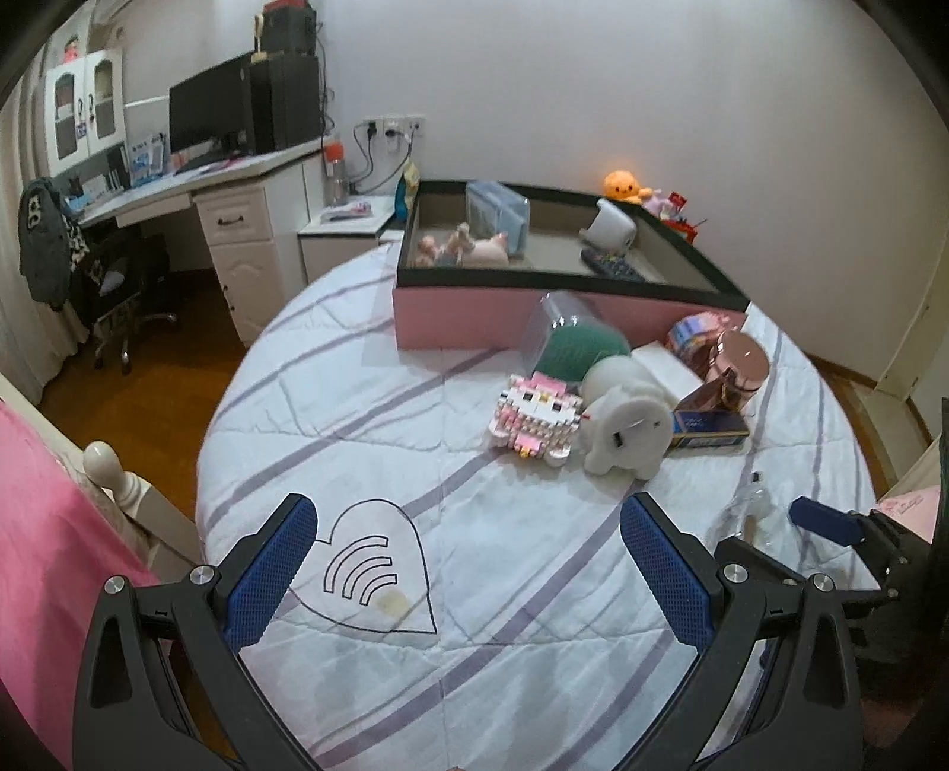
farther from viewpoint the desk located at (x=196, y=196) vs the pink block toy located at (x=537, y=416): the desk
width (the pink block toy located at (x=537, y=416)): 4.2 cm
farther item, the pink tray located at (x=475, y=315) vs the elephant located at (x=623, y=427): the pink tray
